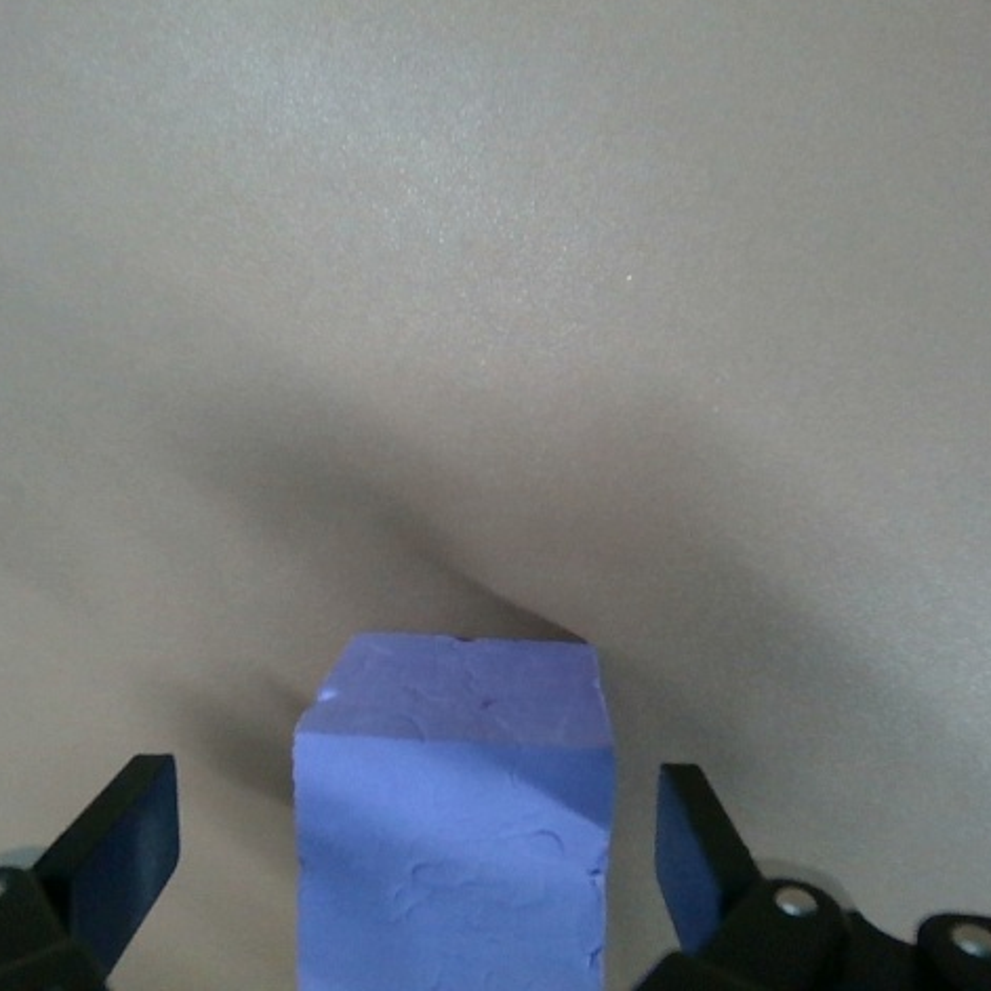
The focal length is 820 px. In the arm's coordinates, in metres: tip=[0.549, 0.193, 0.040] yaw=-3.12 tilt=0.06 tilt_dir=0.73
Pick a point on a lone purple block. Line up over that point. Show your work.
Lone purple block: at (457, 825)
Going straight down, the gripper lands at: (418, 803)
Offset right in the image ≈ 0.009 m
Offset up in the image ≈ 0.001 m
Image right, in the arm's axes = (cos(yaw), sin(yaw)) = (cos(-3.12), sin(-3.12)) = (-1.000, -0.022)
Image up, in the arm's axes = (-sin(yaw), cos(yaw)) = (0.022, -1.000)
Move = offset right · image right + offset up · image up = 0.009 · (-1.000, -0.022) + 0.001 · (0.022, -1.000) = (-0.009, -0.001) m
Target = tip + move = (0.549, 0.193) + (-0.009, -0.001) = (0.540, 0.192) m
Distance to move = √((-0.009)² + (-0.001)²) = 0.009 m
Lined up already (within 0.02 m)? 0.009 < 0.02, so yes
